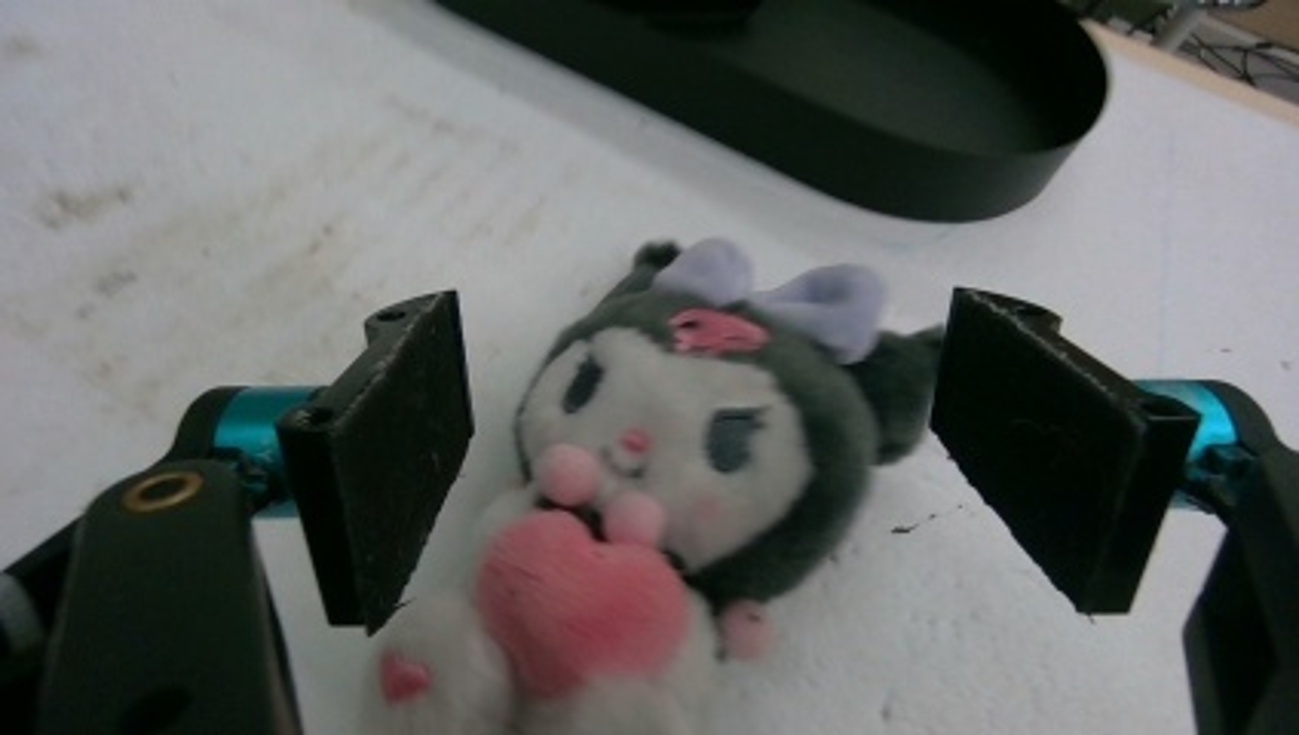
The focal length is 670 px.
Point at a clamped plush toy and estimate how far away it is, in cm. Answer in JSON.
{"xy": [724, 396], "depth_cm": 11.1}
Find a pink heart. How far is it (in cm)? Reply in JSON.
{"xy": [583, 601], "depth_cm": 9.1}
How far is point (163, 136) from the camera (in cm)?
19.5
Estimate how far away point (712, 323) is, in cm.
12.4
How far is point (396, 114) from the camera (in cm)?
21.6
